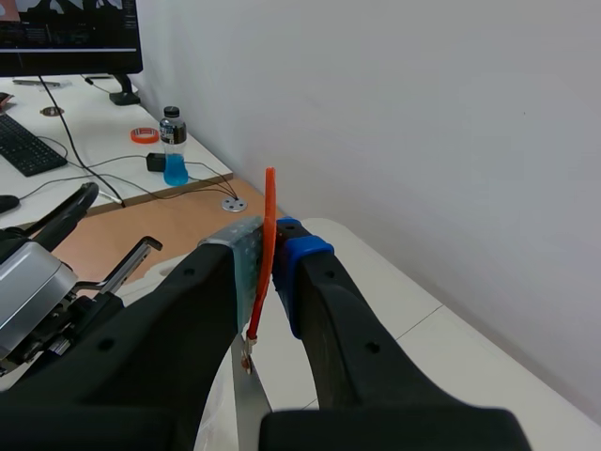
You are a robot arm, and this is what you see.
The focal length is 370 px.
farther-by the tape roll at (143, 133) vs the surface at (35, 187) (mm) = 310
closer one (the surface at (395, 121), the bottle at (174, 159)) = surface at (395, 121)
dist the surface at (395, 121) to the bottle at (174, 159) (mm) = 652
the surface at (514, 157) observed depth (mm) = 551
